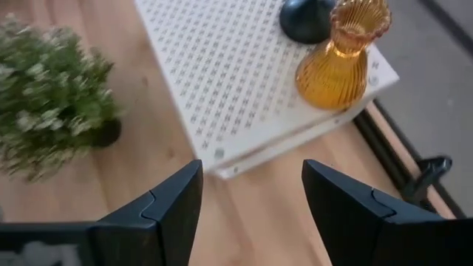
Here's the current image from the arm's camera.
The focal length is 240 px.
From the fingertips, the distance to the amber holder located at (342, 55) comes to 5.8 in.
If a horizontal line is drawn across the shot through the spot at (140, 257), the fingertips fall above it.
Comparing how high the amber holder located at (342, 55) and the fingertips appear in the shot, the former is higher.
